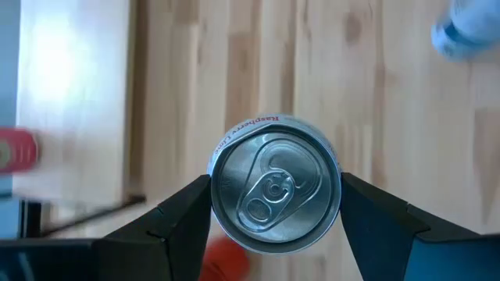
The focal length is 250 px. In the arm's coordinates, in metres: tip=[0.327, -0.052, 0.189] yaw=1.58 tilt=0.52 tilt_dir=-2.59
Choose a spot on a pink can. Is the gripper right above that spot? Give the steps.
Pink can: at (275, 185)
Spot straight below the gripper: (275, 187)
Error right in the image: about 0.001 m
Error up in the image: about 0.001 m
Image right, in the arm's axes = (cos(yaw), sin(yaw)) = (cos(1.58), sin(1.58)) = (-0.009, 1.000)
Image up, in the arm's axes = (-sin(yaw), cos(yaw)) = (-1.000, -0.009)
Move = error right * image right + error up * image up = 0.001 * (-0.009, 1.000) + 0.001 * (-1.000, -0.009) = (-0.001, 0.001) m
New position = tip + move = (0.327, -0.052) + (-0.001, 0.001) = (0.326, -0.051) m
Length of the move = sqrt((-0.001)^2 + 0.001^2) = 0.001 m
Lined up (within 0.02 m)? 0.001 < 0.02, so yes
